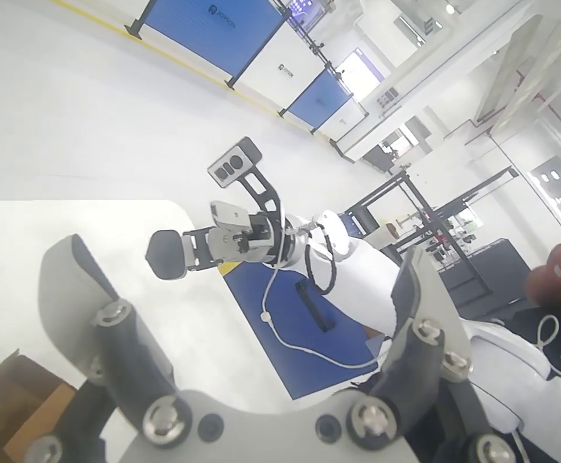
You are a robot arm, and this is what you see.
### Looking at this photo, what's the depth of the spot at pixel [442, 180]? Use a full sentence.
The estimated depth of the spot at pixel [442, 180] from the camera is 20.6 ft.

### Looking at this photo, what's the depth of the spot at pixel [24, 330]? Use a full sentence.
The estimated depth of the spot at pixel [24, 330] from the camera is 1.1 ft.

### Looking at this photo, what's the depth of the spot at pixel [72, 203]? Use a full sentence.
The estimated depth of the spot at pixel [72, 203] from the camera is 1.5 ft.

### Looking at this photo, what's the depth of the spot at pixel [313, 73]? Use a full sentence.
The estimated depth of the spot at pixel [313, 73] from the camera is 14.1 ft.

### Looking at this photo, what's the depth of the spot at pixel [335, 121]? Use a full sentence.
The estimated depth of the spot at pixel [335, 121] from the camera is 18.5 ft.

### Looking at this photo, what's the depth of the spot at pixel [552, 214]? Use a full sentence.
The estimated depth of the spot at pixel [552, 214] from the camera is 17.0 ft.

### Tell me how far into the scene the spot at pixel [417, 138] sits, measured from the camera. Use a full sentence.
Measured from the camera, the spot at pixel [417, 138] is 21.1 ft away.

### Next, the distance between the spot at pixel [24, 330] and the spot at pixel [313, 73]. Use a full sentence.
Measured point to point, the spot at pixel [24, 330] and the spot at pixel [313, 73] are 15.7 ft apart.

